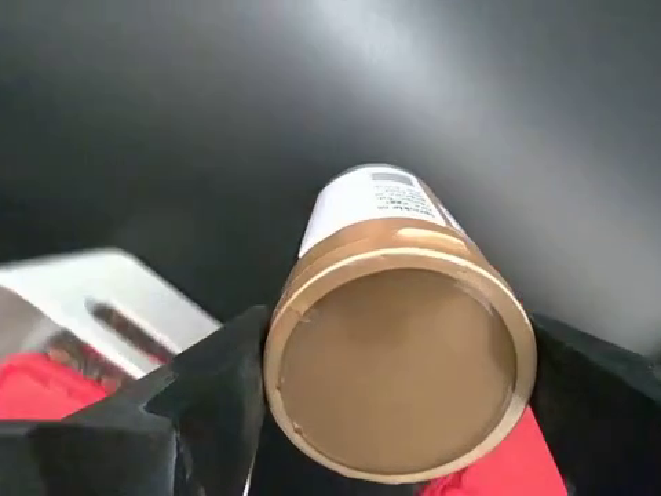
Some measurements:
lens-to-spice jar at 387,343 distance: 94 mm
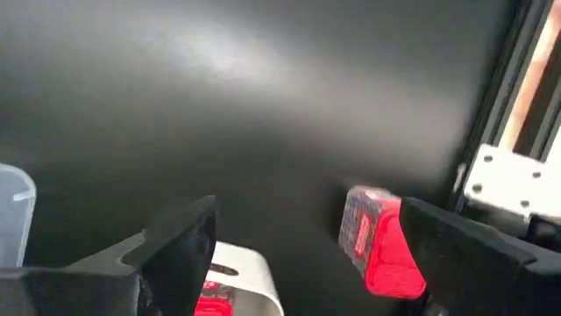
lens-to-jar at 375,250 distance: 209 mm
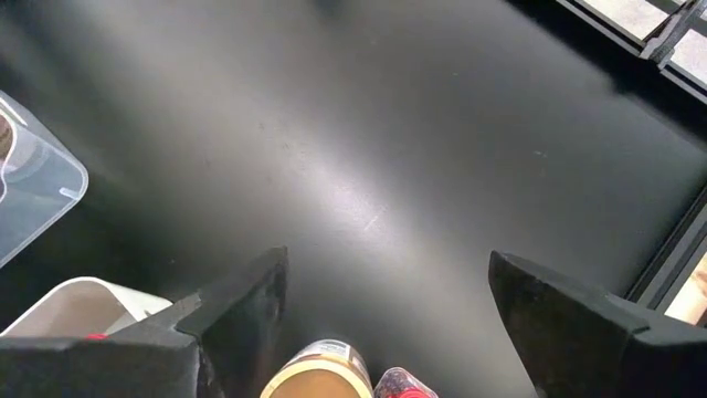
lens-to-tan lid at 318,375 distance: 168 mm
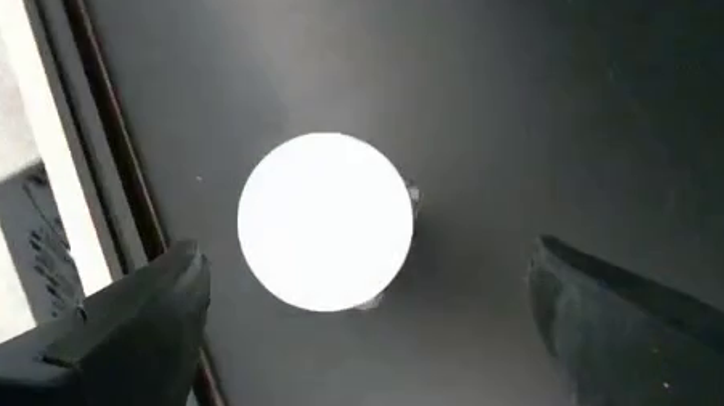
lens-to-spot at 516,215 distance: 232 mm
